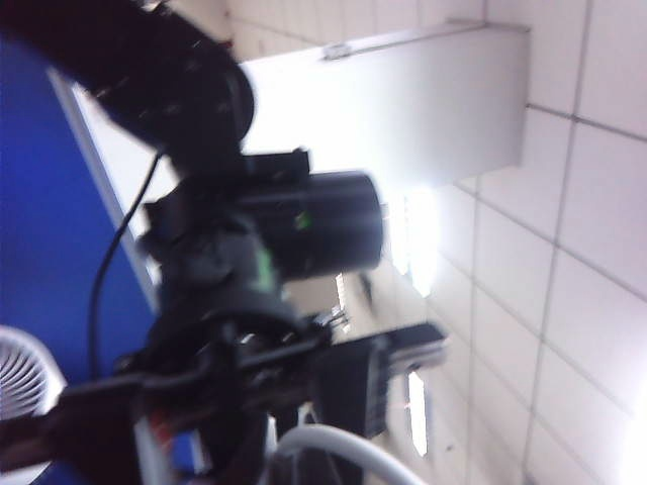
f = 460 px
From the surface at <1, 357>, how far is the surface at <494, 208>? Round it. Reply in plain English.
The vector from the surface at <1, 357> to the surface at <494, 208> has a length of 2.1 metres.
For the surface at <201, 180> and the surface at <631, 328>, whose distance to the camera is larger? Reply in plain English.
Comparing the surface at <201, 180> with the surface at <631, 328>, the object at greater depth is the surface at <631, 328>.
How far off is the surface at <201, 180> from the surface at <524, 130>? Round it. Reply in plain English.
The surface at <524, 130> and the surface at <201, 180> sit about 2.0 metres from each other.
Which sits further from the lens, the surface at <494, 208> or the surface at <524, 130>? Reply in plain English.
Depth comparison of the surface at <524, 130> and the surface at <494, 208>: the farther is the surface at <494, 208>.
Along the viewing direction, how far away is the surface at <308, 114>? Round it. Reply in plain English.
The surface at <308, 114> lies at roughly 1.7 metres from the camera.
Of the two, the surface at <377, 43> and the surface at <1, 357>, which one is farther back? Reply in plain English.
For the surface at <377, 43> versus the surface at <1, 357>, the deeper object is the surface at <377, 43>.
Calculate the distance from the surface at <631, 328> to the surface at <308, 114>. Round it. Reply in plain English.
In the real scene, the surface at <631, 328> and the surface at <308, 114> are separated by 1.4 metres, point to point.
